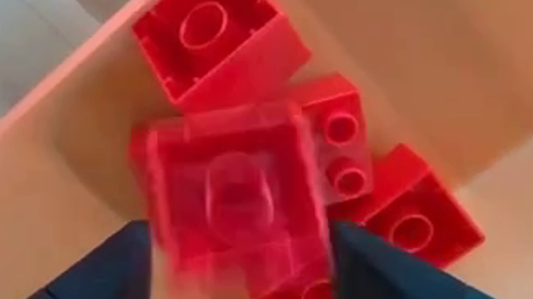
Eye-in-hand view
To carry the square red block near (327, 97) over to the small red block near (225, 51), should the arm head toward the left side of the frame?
yes
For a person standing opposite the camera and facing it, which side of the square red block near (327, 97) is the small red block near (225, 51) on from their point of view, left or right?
right
